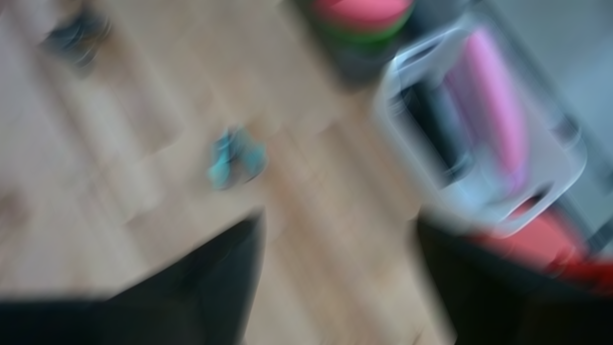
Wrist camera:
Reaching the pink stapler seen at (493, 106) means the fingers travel 18 cm right, 1 cm up and 22 cm forward.
